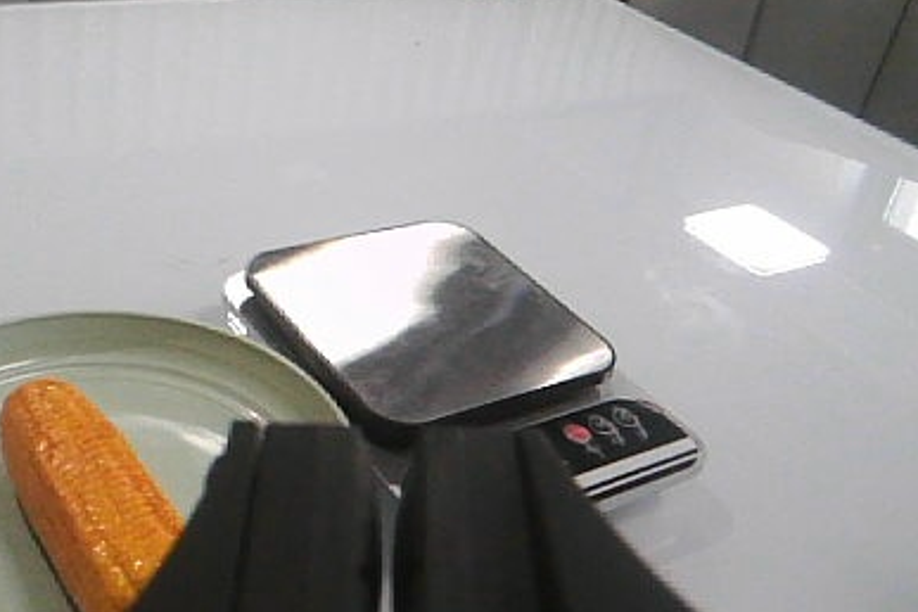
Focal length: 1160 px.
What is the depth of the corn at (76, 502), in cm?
38.0
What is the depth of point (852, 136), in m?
0.938
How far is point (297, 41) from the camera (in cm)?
92.8
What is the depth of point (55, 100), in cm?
76.4
